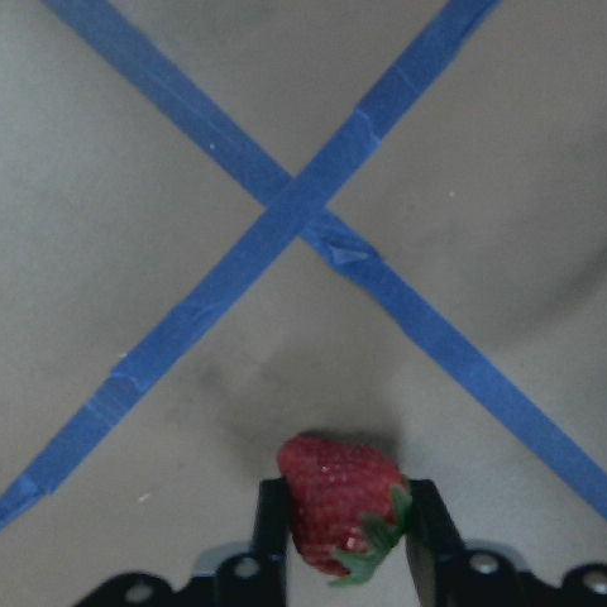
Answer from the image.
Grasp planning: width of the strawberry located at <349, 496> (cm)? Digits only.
2.9

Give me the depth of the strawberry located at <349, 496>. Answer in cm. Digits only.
13.6

